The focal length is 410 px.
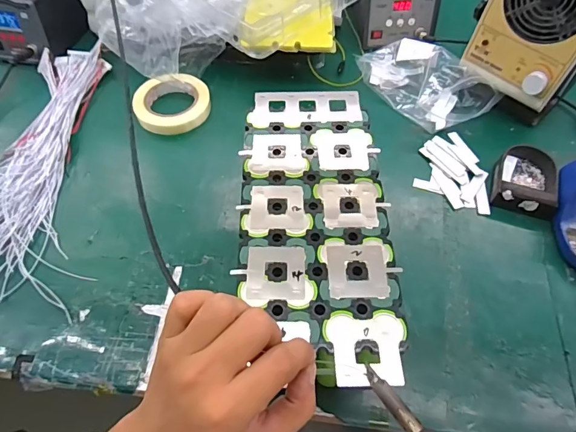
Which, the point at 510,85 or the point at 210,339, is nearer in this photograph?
the point at 210,339

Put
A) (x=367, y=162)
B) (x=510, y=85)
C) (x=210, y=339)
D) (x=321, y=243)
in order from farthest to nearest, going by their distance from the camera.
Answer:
(x=510, y=85) → (x=367, y=162) → (x=321, y=243) → (x=210, y=339)

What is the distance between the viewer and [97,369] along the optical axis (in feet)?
1.457

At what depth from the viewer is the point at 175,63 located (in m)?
0.632

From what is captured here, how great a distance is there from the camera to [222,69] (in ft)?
2.333

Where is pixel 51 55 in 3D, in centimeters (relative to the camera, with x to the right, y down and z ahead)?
(-39.7, -26.9, 69.6)

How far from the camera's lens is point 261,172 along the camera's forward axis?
16.41 inches

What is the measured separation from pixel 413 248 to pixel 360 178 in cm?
16.2

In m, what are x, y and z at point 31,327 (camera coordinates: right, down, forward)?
(-0.292, 0.126, 0.471)

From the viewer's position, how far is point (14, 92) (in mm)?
670

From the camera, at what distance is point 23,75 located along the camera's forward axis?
68.2cm

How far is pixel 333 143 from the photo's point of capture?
0.438m

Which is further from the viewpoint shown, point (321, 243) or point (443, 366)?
point (443, 366)

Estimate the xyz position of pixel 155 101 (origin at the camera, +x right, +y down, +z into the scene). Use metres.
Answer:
(-0.211, -0.182, 0.659)

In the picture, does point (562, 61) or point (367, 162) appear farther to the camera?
point (562, 61)

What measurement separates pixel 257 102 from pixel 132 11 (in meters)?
0.325

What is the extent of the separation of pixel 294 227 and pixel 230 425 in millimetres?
194

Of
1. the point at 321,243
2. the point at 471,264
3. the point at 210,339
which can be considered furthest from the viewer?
the point at 471,264

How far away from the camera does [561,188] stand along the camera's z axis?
1.734 feet

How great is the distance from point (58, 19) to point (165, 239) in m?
0.465

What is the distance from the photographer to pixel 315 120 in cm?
45.8

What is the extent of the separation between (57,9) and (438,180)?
0.676 m

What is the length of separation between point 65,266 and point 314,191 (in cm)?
33.2
